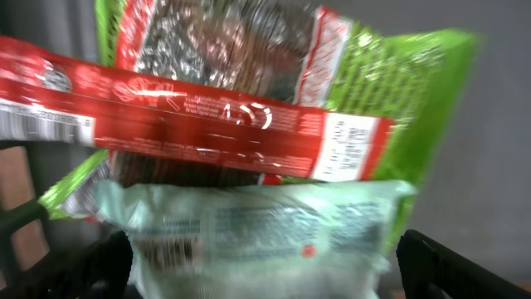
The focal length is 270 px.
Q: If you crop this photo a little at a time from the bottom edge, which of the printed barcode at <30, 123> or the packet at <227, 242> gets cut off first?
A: The packet
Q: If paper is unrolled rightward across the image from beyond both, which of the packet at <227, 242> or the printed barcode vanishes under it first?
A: The printed barcode
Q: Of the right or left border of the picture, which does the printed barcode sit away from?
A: Right
